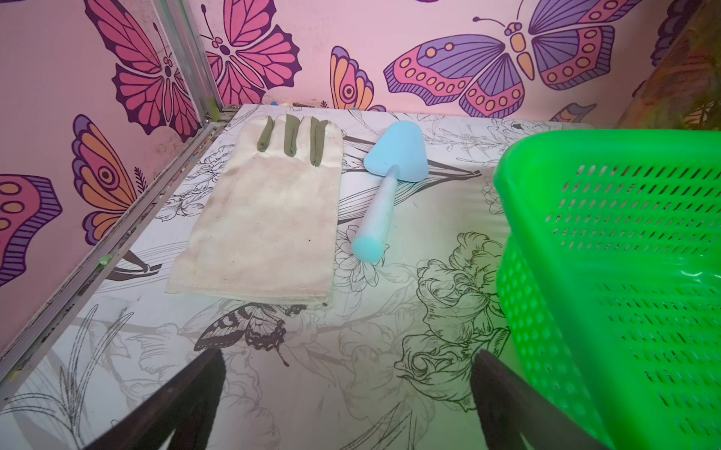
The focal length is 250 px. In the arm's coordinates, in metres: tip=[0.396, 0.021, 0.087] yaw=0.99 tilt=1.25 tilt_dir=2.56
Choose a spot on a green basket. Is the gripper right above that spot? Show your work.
Green basket: at (609, 272)
Spot straight below the gripper: (348, 407)
Error right in the image: about 0.216 m
Error up in the image: about 0.085 m
Image right, in the arm's axes = (cos(yaw), sin(yaw)) = (cos(0.99), sin(0.99)) = (0.549, 0.836)
Image up, in the arm's axes = (-sin(yaw), cos(yaw)) = (-0.836, 0.549)
Move = error right * image right + error up * image up = 0.216 * (0.549, 0.836) + 0.085 * (-0.836, 0.549) = (0.048, 0.227) m
Goal = tip + move = (0.396, 0.021) + (0.048, 0.227) = (0.444, 0.248) m
Distance to move = sqrt(0.048^2 + 0.227^2) = 0.232 m
Lined up (within 0.02 m)? 0.232 >= 0.02, so no
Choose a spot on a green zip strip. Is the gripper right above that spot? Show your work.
Green zip strip: at (264, 141)
Spot straight below the gripper: (348, 407)
Error right in the image: about -0.102 m
Error up in the image: about 0.251 m
Image right, in the arm's axes = (cos(yaw), sin(yaw)) = (cos(0.99), sin(0.99)) = (0.549, 0.836)
Image up, in the arm's axes = (-sin(yaw), cos(yaw)) = (-0.836, 0.549)
Move = error right * image right + error up * image up = -0.102 * (0.549, 0.836) + 0.251 * (-0.836, 0.549) = (-0.266, 0.053) m
Goal = tip + move = (0.396, 0.021) + (-0.266, 0.053) = (0.130, 0.074) m
Distance to move = sqrt((-0.266)^2 + 0.053^2) = 0.271 m
Lined up (within 0.02 m)? 0.271 >= 0.02, so no
